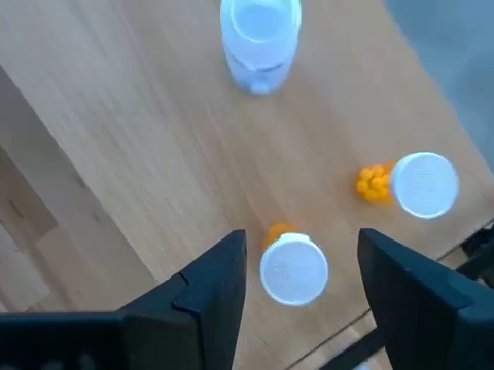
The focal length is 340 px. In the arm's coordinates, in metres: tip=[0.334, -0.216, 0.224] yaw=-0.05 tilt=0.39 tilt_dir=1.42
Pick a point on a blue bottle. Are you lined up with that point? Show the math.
Blue bottle: at (260, 30)
Spot straight below the gripper: (303, 237)
Error right in the image ≈ -0.017 m
Error up in the image ≈ 0.078 m
Image right, in the arm's axes = (cos(yaw), sin(yaw)) = (cos(-0.05), sin(-0.05)) = (0.999, -0.050)
Image up, in the arm's axes = (-sin(yaw), cos(yaw)) = (0.050, 0.999)
Move = error right * image right + error up * image up = -0.017 * (0.999, -0.050) + 0.078 * (0.050, 0.999) = (-0.013, 0.079) m
New position = tip + move = (0.334, -0.216) + (-0.013, 0.079) = (0.321, -0.137) m
Distance to move = sqrt((-0.013)^2 + 0.079^2) = 0.080 m
Lined up (within 0.02 m)? 0.080 >= 0.02, so no
